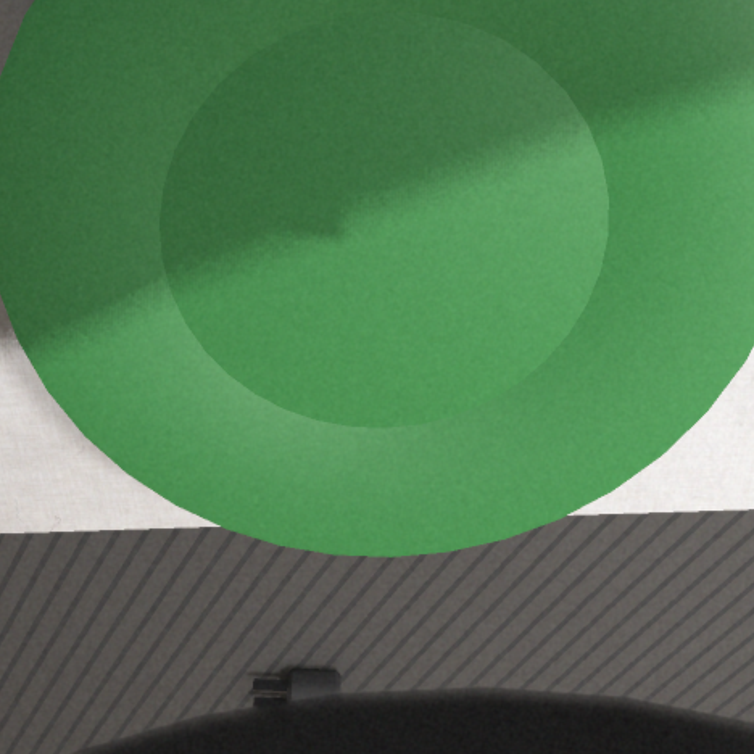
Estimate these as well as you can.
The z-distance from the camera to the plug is forty centimetres.
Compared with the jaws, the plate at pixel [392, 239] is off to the right.
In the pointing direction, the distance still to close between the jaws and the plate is nineteen centimetres.
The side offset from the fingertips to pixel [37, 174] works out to nine centimetres left.
